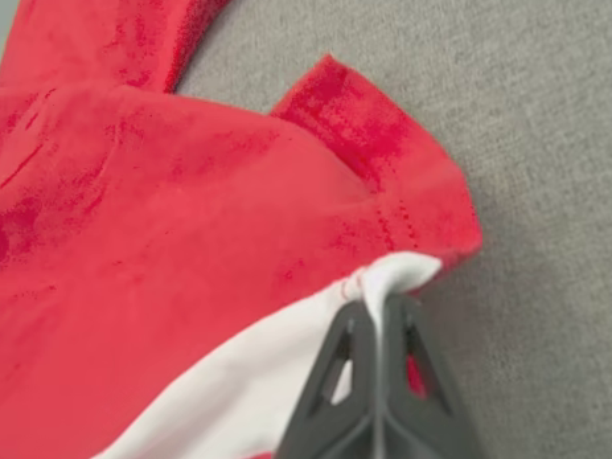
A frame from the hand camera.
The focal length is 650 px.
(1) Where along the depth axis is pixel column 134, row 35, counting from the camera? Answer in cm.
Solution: 25.9cm
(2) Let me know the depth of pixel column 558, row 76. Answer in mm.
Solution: 151mm
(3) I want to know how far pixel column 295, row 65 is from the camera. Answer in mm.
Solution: 216mm
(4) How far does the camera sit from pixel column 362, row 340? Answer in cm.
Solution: 9.1cm
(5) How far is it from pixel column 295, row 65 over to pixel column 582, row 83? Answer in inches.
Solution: 3.8in
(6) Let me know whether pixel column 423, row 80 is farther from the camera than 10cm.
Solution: yep
